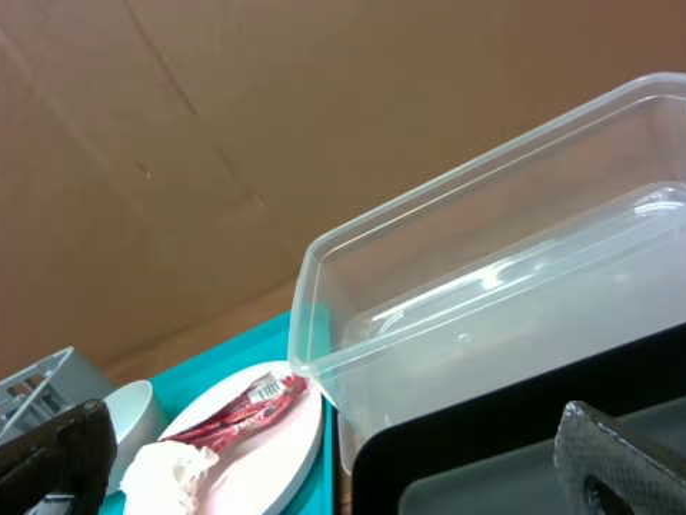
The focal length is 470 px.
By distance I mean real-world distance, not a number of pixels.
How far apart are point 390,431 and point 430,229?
0.194m

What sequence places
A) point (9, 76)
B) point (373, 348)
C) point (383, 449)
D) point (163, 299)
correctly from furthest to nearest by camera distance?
point (163, 299) → point (9, 76) → point (383, 449) → point (373, 348)

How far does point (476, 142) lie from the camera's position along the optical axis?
57.6 centimetres

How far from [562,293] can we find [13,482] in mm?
242

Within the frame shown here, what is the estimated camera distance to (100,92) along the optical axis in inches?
21.40

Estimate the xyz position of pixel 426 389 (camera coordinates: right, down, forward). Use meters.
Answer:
(0.048, 0.077, 0.271)

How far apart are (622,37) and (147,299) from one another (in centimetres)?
69.7

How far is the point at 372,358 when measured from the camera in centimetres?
25.8

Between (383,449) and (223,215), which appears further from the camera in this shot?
(223,215)

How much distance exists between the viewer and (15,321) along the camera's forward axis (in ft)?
2.306

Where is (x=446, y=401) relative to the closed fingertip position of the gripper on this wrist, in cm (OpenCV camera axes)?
(6.4, 5.1, 18.2)

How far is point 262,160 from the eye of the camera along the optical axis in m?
0.584

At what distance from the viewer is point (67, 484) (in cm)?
7.9

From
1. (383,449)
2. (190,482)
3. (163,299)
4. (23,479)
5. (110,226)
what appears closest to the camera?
(23,479)

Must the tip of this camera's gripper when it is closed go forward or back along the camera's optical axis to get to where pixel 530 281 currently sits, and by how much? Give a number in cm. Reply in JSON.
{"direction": "forward", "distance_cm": 14.4}

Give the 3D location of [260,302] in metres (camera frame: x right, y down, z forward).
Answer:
(-0.115, 0.063, 0.648)

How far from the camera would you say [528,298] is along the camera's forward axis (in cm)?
24.4

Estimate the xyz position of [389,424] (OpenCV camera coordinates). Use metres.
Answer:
(0.029, 0.104, 0.290)

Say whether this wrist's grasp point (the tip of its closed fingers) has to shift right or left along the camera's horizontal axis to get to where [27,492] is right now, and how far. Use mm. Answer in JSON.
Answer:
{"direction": "left", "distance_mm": 46}

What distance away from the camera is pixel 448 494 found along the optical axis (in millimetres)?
268

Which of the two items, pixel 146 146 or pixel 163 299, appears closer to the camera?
pixel 146 146

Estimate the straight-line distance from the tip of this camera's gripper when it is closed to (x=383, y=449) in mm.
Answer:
201

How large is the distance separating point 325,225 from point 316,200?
1.43 inches

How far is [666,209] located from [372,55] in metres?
0.334

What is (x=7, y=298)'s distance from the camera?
0.682 metres

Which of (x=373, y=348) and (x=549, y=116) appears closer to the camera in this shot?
(x=373, y=348)

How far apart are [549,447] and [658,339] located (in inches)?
3.20
